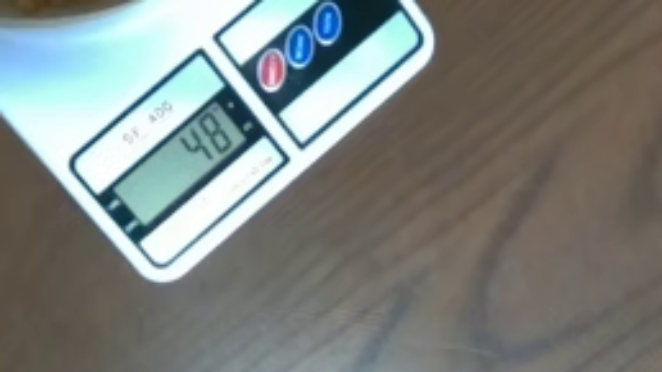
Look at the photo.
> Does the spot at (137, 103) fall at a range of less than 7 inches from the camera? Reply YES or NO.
NO
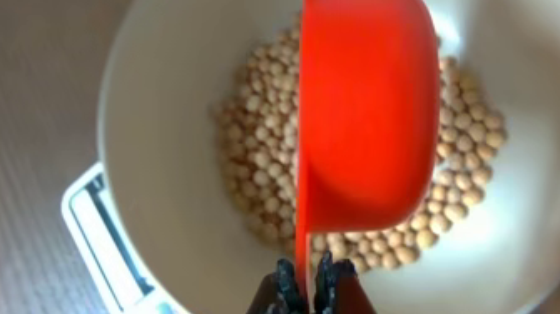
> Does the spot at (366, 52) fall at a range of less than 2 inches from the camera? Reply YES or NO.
NO
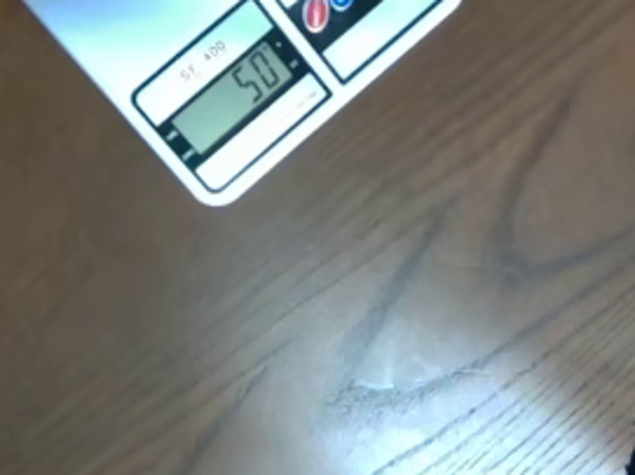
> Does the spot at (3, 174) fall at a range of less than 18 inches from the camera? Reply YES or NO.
YES
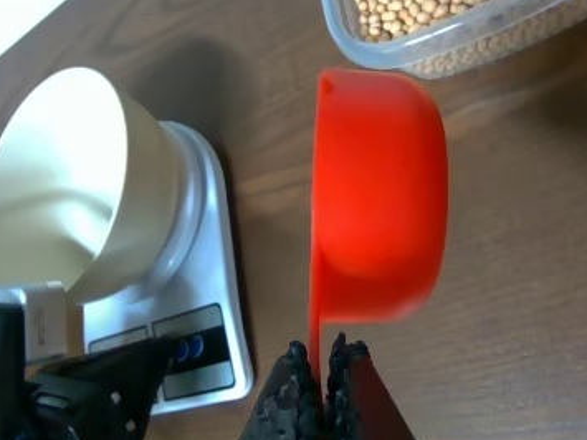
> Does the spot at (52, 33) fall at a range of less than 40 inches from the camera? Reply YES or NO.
YES
